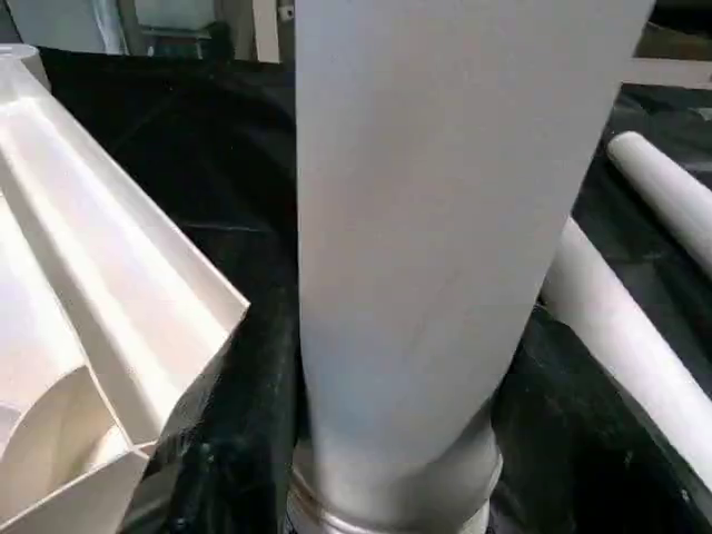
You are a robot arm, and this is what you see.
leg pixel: <444, 224>
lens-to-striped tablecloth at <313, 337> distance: striped tablecloth not visible
